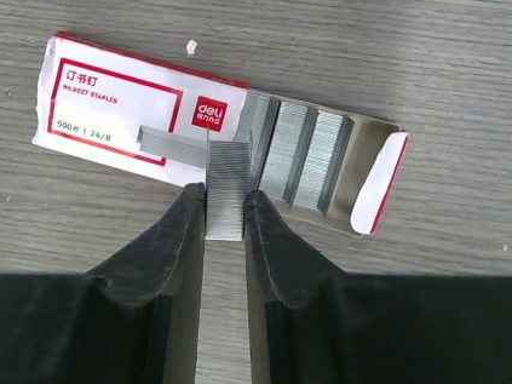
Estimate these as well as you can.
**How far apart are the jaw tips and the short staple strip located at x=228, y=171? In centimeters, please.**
~1.5 cm

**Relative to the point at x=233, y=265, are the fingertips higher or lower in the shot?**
higher

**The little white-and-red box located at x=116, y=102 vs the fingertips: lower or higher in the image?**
higher

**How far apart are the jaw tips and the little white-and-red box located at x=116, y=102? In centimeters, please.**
~4.8 cm

